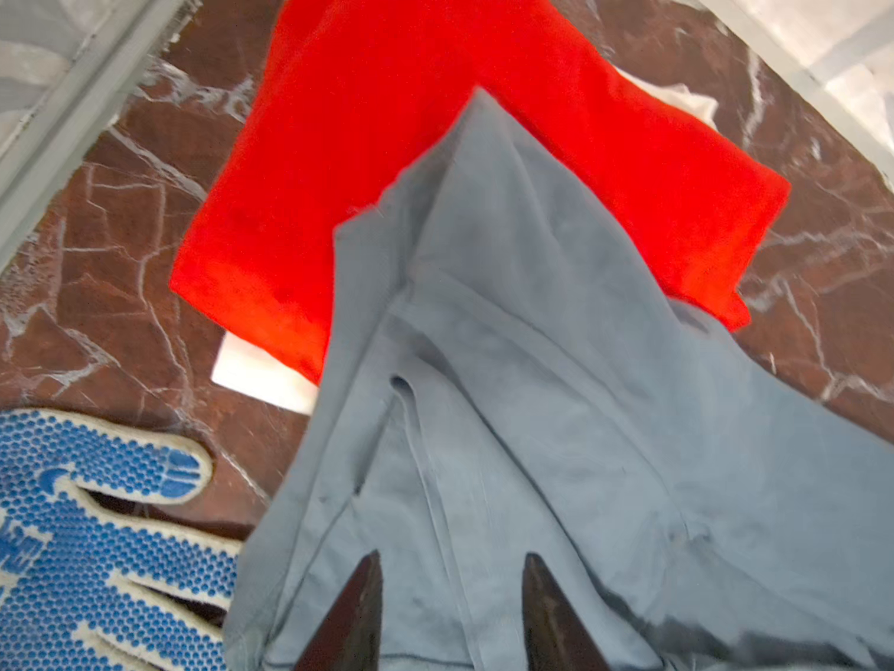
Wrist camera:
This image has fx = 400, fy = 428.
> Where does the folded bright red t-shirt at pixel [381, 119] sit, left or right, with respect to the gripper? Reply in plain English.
It's left for the folded bright red t-shirt at pixel [381, 119].
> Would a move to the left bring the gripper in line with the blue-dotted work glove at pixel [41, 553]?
Yes
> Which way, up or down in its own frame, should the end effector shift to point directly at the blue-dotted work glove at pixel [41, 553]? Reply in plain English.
For pointing at the blue-dotted work glove at pixel [41, 553], the required vertical shift in the gripper frame is down.
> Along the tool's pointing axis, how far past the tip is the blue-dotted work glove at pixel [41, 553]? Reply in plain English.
About 7.1 cm.
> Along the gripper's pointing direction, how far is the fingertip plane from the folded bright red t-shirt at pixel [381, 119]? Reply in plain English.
Approximately 13.8 cm.
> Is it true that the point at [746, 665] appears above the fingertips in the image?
No.
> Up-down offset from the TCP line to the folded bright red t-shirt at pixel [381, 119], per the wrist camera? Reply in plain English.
I'd say 9.5 cm up.
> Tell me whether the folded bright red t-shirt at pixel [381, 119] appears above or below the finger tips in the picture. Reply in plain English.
The folded bright red t-shirt at pixel [381, 119] appears above the finger tips in the picture.
